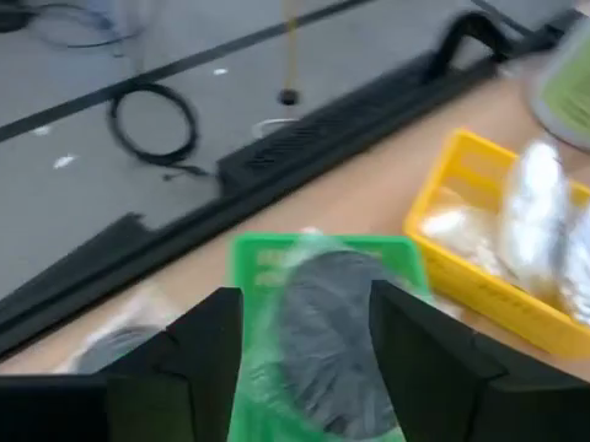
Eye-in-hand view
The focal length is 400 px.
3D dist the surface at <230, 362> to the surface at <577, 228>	0.246 metres
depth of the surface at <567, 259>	0.245 metres
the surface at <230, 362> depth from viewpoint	0.086 metres
